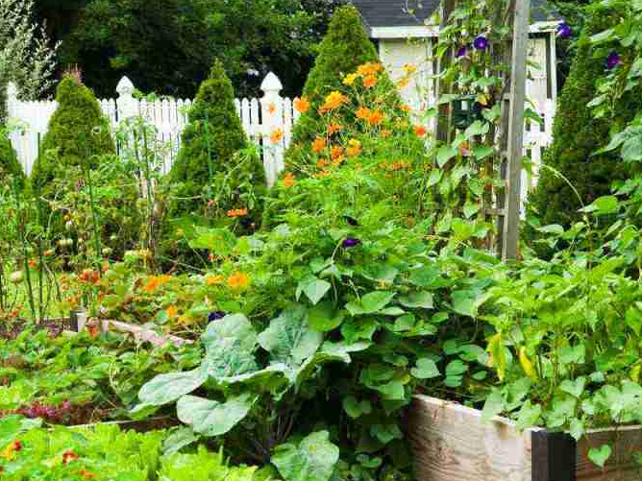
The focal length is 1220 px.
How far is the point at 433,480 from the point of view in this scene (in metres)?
3.55

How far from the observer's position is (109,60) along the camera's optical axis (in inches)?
994

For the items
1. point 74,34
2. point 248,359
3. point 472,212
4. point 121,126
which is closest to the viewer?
point 248,359

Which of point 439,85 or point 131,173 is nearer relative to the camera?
point 439,85

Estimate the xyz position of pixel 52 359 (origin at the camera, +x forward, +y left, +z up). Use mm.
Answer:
(4691, 1021, -454)

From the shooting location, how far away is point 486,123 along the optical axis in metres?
4.96

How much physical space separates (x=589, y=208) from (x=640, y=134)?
14.7 inches

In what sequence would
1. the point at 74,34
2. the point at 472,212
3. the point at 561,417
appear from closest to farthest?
the point at 561,417 → the point at 472,212 → the point at 74,34

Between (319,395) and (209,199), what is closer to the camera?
(319,395)

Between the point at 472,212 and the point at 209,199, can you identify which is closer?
the point at 472,212

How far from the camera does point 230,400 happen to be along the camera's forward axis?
141 inches

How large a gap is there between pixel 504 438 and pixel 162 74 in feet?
71.8

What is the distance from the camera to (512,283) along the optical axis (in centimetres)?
337

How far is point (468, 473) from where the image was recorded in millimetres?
3381

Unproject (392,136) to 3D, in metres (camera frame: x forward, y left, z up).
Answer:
(6.82, -0.40, 0.58)

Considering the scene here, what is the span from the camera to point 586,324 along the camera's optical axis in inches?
129

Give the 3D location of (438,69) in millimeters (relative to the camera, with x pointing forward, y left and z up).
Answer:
(5527, -535, 778)

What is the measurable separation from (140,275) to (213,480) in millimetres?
2312

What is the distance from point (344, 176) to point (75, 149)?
24.5 ft

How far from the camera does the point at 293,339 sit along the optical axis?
12.1 feet

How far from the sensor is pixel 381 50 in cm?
2326

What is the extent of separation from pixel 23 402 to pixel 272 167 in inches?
323

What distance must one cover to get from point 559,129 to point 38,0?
19890mm
